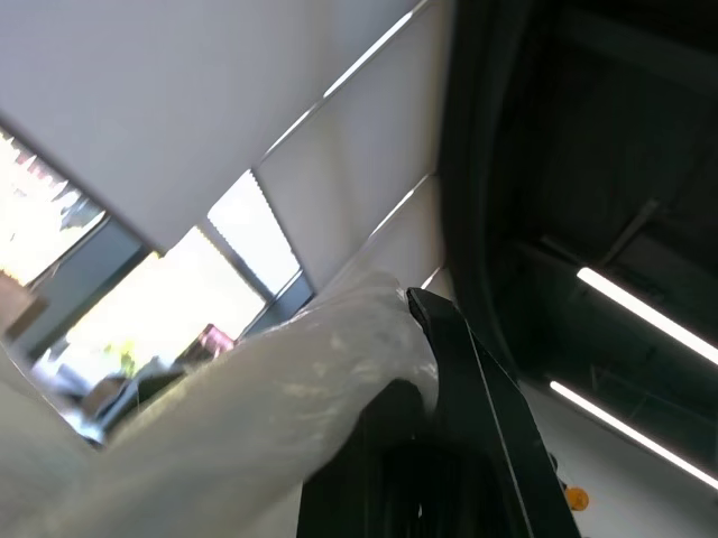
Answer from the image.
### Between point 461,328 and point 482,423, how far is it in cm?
About 1.7 cm

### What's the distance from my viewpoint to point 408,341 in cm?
About 7.3 cm

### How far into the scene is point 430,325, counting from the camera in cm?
About 7.6 cm

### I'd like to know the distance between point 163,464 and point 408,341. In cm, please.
About 4.8 cm

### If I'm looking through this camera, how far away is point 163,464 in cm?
About 7.6 cm

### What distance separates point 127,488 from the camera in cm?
About 7.6 cm

